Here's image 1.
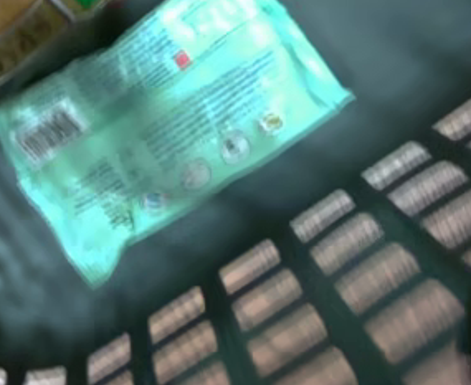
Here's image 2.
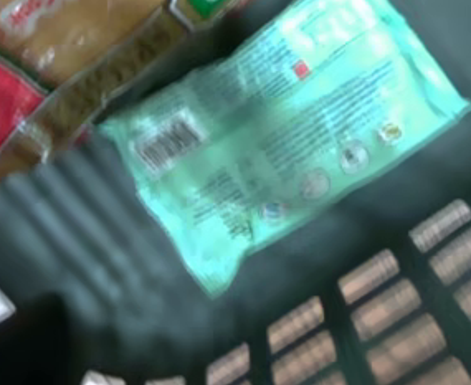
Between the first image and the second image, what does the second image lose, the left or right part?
right
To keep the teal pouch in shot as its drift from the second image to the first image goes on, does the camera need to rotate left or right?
left
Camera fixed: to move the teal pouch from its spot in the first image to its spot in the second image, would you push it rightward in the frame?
yes
